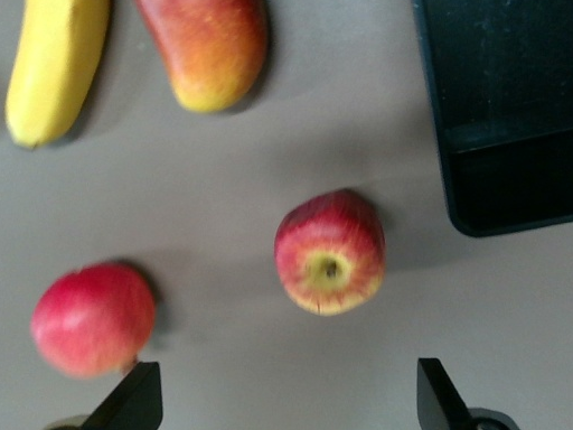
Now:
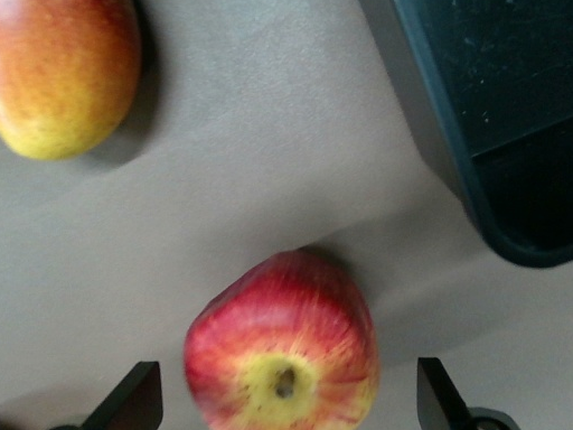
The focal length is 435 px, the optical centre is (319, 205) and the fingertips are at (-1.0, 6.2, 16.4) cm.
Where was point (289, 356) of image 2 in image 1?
[337, 255]
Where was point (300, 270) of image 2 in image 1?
[350, 208]
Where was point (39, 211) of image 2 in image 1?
[181, 135]
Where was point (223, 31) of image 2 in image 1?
[319, 33]
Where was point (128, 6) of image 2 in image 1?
[265, 18]
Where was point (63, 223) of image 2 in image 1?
[195, 146]
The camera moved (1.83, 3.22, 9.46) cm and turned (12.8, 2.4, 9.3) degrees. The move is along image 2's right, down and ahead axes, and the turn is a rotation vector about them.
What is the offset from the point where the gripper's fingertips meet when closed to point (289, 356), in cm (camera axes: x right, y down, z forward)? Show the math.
In image 1: (337, 255)
Lens distortion: small
Without the rotation = (337, 255) rotated by (-12.8, -2.4, -9.3) degrees = (336, 355)
Disparity in x = 336 - 289 = 47 px
Pixels from centre = 336 - 319 = 17 px
Depth = (focal length × move right - pixels from centre × move ahead) / disparity = (435 × 1.83 - 17 × 9.46) / 47 = (796.05 - 160.82) / 47 = 635.23 / 47 = 13.5 cm
Right of the camera = (x - centre x) × depth / focal length = (289 - 319) × 13.5 / 435 = -0.9 cm
Down from the camera = (y - centre y) × depth / focal length = (356 - 205) × 13.5 / 435 = 4.7 cm
From the fingertips = (right, down, depth) - fingertips = (-0.9, 4.7, 13.5) - (-1.0, 6.2, 16.4) = (0.1, -1.5, -2.9) cm
Between the fingers? maybe
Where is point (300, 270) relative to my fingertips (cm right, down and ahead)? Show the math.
In image 1: (350, 208)
Lens distortion: small
Without the rotation = (350, 208) rotated by (-12.8, -2.4, -9.3) degrees = (340, 303)
Disparity in x = 340 - 300 = 40 px
Pixels from centre = 340 - 319 = 21 px
Depth = (focal length × move right - pixels from centre × move ahead) / disparity = (435 × 1.83 - 21 × 9.46) / 40 = (796.05 - 198.66) / 40 = 597.39 / 40 = 14.9 cm
Right of the camera = (x - centre x) × depth / focal length = (300 - 319) × 14.9 / 435 = -0.7 cm
Down from the camera = (y - centre y) × depth / focal length = (270 - 205) × 14.9 / 435 = 2.2 cm
From the fingertips = (right, down, depth) - fingertips = (-0.7, 2.2, 14.9) - (-1.0, 6.2, 16.4) = (0.3, -4.0, -1.5) cm
Between the fingers? no
